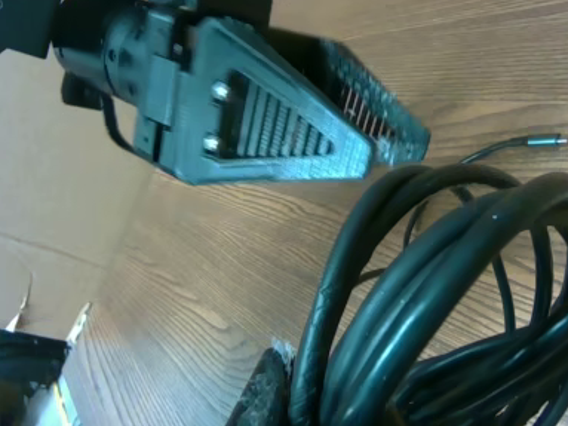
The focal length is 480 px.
Q1. Compare point (435, 307) with point (404, 184): which one is closer to the camera?
A1. Point (435, 307).

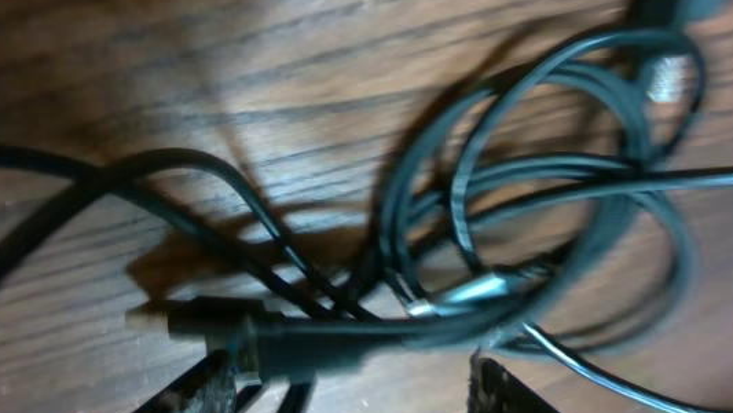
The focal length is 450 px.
Q2. Compare point (622, 198) with point (611, 14): which one is closer to the camera?
A2. Point (611, 14).

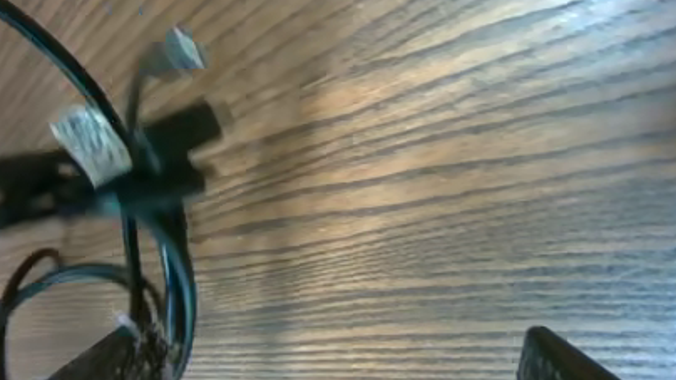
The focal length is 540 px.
Q3. Compare point (261, 318) with point (496, 7): which one is closer to the camera?
A3. Point (496, 7).

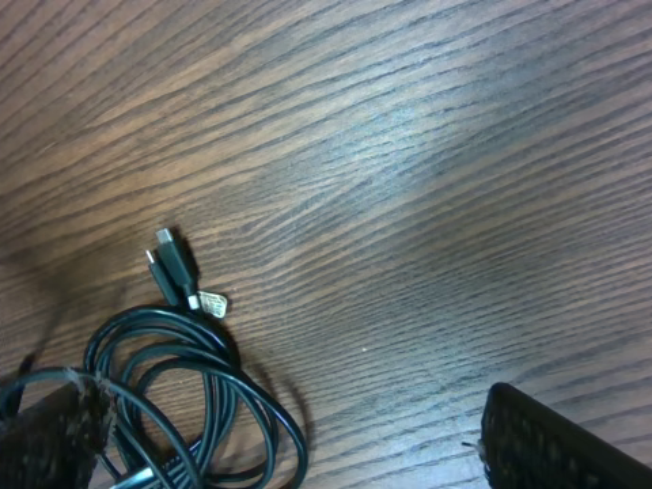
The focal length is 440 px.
Q4. Compare point (423, 109) with point (25, 385): which one is closer to the camera?
A4. Point (423, 109).

